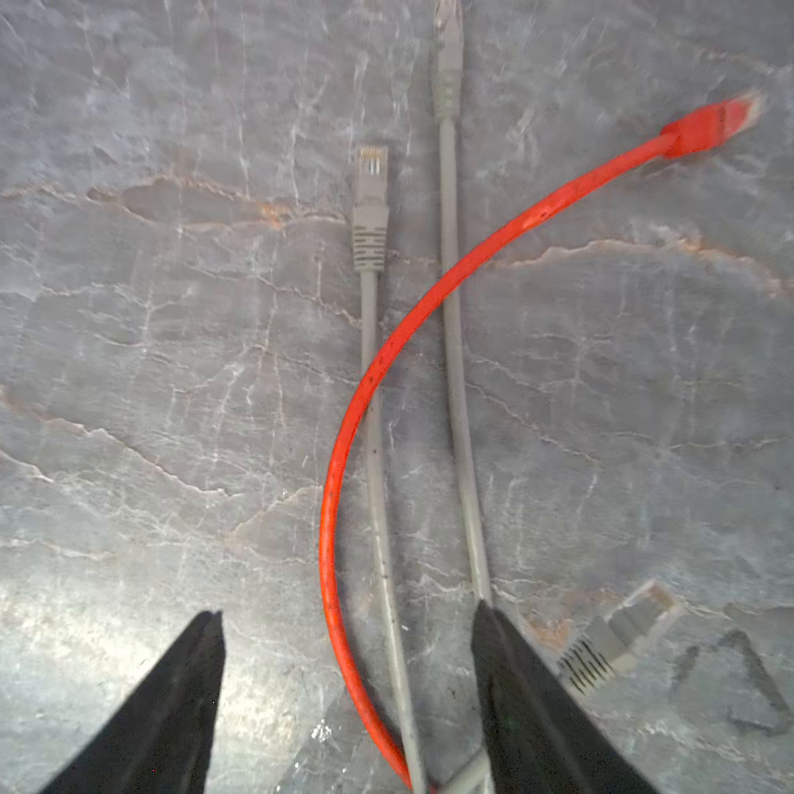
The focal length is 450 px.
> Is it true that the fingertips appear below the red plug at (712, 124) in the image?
yes
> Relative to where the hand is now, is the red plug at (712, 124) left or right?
right
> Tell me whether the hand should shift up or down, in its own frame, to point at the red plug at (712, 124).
up
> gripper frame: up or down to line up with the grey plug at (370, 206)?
up
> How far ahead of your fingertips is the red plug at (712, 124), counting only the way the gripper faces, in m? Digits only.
0.116
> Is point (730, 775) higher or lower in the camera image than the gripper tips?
lower
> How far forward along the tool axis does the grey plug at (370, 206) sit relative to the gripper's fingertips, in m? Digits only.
0.107
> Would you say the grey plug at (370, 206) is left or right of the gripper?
right
